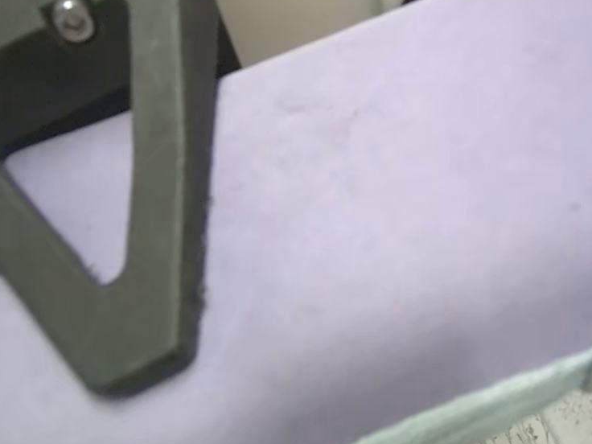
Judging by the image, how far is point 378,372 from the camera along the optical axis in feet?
0.259

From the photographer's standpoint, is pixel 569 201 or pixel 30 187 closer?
pixel 569 201

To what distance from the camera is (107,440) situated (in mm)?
78

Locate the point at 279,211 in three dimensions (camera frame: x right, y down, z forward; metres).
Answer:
(-0.003, -0.002, 0.092)

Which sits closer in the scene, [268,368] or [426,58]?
[268,368]

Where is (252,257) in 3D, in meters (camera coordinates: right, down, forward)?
(-0.007, 0.005, 0.088)

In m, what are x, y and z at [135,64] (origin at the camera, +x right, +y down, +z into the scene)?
(-0.028, -0.026, 0.098)

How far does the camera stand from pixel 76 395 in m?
0.081

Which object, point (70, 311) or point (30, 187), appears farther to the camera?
point (30, 187)

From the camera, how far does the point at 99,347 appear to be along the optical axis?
0.081 metres

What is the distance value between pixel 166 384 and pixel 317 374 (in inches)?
0.88

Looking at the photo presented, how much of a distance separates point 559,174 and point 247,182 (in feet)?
0.173

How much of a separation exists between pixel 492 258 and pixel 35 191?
0.082 metres

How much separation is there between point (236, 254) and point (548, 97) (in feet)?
0.199

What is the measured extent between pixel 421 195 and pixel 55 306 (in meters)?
0.060

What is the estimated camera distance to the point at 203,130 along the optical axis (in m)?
0.100

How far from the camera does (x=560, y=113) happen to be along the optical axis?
92 millimetres

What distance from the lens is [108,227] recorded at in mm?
95

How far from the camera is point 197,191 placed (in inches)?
3.66

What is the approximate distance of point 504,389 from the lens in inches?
3.21

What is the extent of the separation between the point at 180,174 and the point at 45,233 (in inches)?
0.94
